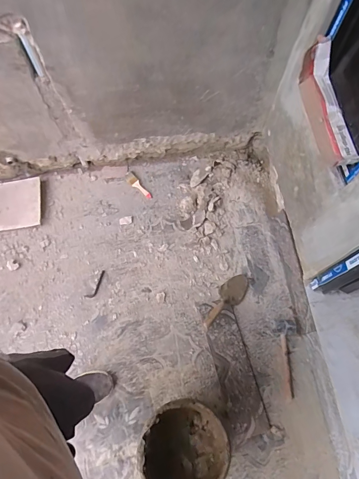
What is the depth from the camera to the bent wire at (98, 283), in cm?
138.0
